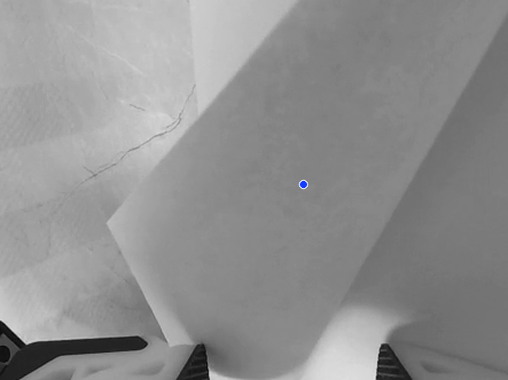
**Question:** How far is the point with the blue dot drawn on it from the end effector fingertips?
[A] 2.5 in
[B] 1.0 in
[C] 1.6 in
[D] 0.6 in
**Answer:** [C] 1.6 in

